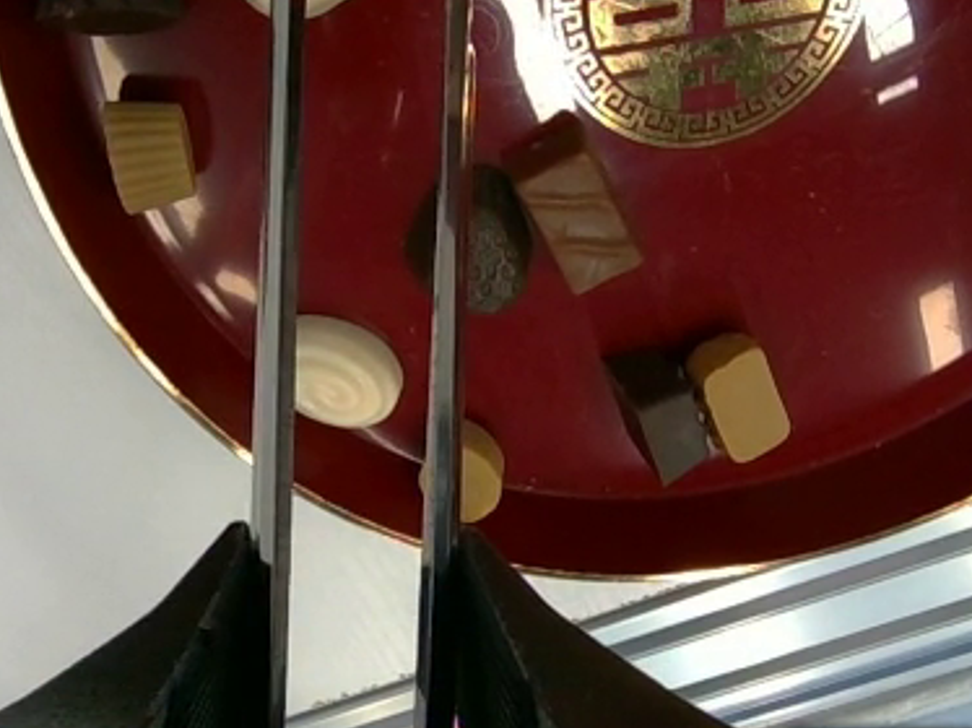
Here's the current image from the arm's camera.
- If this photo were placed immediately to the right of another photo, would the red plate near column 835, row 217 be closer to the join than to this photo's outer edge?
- no
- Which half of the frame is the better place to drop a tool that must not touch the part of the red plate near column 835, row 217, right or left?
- left
